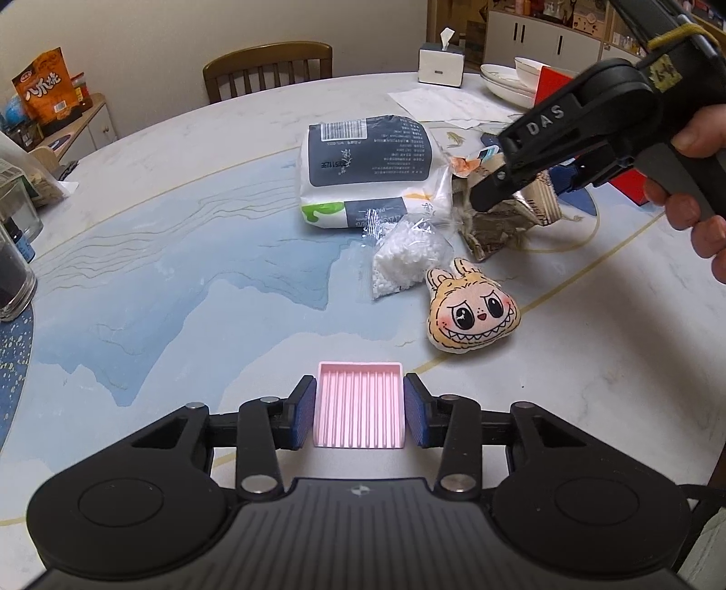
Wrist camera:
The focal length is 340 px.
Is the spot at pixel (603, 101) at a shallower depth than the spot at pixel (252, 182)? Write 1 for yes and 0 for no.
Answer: 1
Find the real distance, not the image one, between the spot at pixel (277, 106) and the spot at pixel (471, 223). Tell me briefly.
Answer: Looks like 405 millimetres.
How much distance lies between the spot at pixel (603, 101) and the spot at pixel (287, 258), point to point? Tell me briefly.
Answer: Around 215 millimetres.
